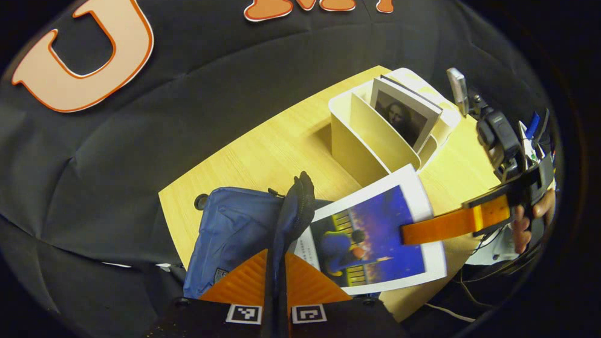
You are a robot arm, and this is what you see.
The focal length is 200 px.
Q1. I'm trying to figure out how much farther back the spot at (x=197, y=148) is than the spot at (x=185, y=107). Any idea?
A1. Approx. 0.142 m.

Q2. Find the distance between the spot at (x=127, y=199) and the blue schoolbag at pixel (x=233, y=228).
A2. Approx. 0.403 m.

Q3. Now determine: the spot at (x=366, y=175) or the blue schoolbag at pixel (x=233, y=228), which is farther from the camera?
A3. The spot at (x=366, y=175).

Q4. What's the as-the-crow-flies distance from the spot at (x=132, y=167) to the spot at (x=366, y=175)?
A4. Approx. 0.608 m.

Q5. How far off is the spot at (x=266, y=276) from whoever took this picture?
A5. Approx. 0.096 m.

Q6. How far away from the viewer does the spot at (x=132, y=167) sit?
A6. Approx. 0.371 m.

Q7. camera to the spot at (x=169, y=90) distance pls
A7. Approx. 0.299 m.

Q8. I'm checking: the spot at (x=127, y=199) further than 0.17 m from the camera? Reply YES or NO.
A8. YES.

